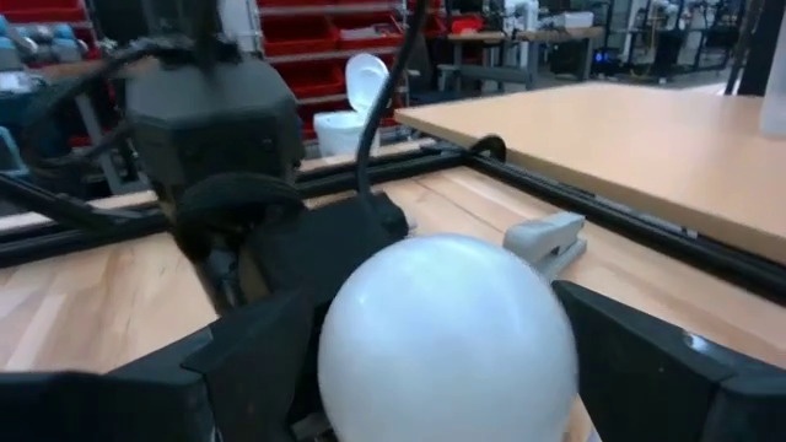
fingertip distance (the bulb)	0.028 meters
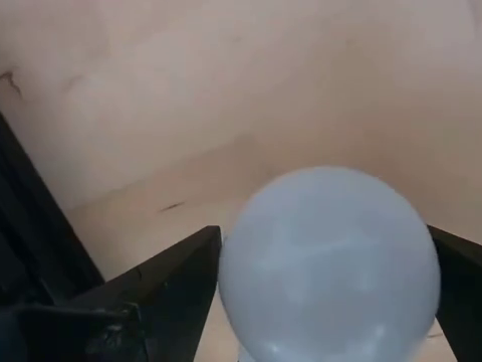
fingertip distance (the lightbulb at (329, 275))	0.035 meters
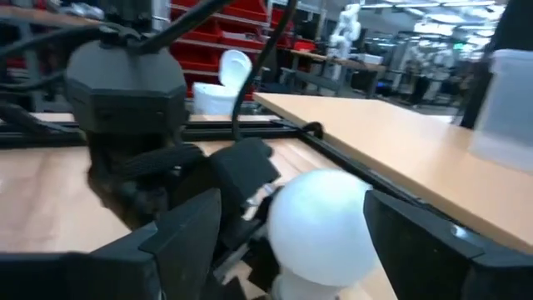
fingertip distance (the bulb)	0.027 meters
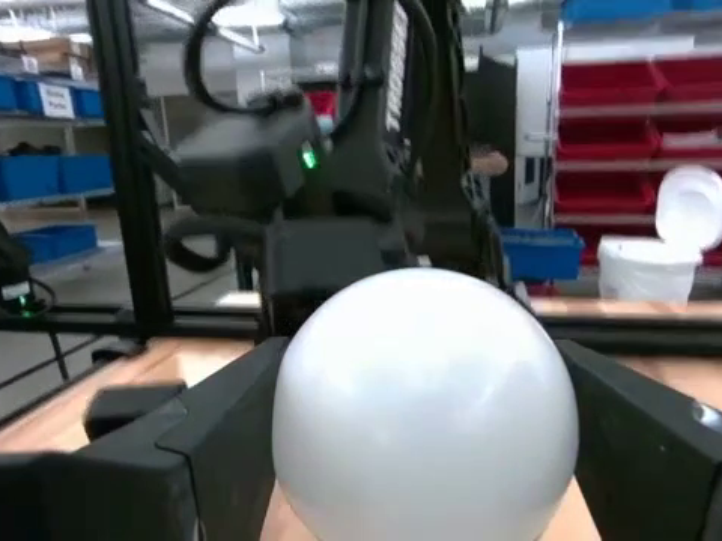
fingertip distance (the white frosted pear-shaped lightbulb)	0.032 meters
